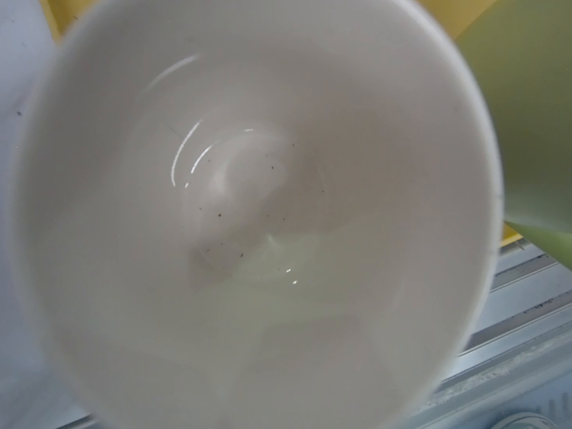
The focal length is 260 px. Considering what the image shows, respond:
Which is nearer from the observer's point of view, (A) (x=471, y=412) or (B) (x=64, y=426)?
(B) (x=64, y=426)

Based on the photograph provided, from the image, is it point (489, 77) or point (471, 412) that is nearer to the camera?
point (489, 77)

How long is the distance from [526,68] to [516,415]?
0.207 meters

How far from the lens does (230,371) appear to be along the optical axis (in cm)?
6.4

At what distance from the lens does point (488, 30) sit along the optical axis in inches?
3.22

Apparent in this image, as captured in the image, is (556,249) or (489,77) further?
(556,249)

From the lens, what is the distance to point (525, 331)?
17.2cm

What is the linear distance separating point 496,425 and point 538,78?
0.667 ft

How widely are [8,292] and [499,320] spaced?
26.9cm

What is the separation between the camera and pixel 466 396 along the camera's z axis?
168mm

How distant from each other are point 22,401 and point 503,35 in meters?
0.231

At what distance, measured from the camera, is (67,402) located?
126mm

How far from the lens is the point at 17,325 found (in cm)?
11.9

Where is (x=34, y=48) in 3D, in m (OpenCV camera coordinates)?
(-0.109, -0.067, 0.111)

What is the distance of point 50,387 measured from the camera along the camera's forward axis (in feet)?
0.407

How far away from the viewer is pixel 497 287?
0.168 meters

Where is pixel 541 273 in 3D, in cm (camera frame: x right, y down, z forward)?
(16.6, 3.6, 17.2)
